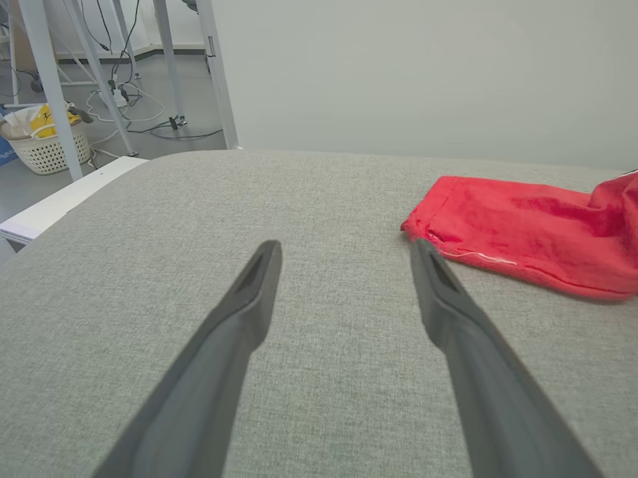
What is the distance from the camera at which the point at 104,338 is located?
209 millimetres

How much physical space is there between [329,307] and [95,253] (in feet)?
0.683

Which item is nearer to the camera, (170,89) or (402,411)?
(402,411)

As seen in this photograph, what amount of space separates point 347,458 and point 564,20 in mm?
633

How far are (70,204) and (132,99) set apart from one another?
151.5 centimetres

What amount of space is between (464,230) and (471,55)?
412 mm

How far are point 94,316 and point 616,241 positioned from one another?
36.5 cm

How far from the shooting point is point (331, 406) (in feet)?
0.556

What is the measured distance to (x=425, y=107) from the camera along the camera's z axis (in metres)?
0.575

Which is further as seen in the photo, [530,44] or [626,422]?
[530,44]

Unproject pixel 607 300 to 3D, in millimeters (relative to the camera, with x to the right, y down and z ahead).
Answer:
(193, 41, 204)

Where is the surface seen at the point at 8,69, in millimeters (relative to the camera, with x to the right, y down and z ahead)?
(-2196, -1201, 2224)

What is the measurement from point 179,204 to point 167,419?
0.298m

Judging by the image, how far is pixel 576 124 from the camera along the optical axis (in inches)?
20.96

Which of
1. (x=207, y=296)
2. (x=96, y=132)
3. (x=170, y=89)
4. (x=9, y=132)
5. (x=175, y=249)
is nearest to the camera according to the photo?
(x=207, y=296)

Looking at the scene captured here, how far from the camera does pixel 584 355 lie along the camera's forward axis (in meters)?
0.178

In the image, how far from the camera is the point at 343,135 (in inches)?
25.39

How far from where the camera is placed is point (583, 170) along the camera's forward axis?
1.196 feet

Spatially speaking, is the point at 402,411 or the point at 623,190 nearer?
the point at 402,411

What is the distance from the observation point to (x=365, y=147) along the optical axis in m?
0.651

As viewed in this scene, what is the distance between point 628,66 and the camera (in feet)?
1.509

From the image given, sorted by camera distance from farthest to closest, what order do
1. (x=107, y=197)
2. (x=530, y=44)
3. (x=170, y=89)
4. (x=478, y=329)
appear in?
1. (x=170, y=89)
2. (x=530, y=44)
3. (x=107, y=197)
4. (x=478, y=329)

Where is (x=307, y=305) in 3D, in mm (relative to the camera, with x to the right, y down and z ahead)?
(-7, 43, 217)
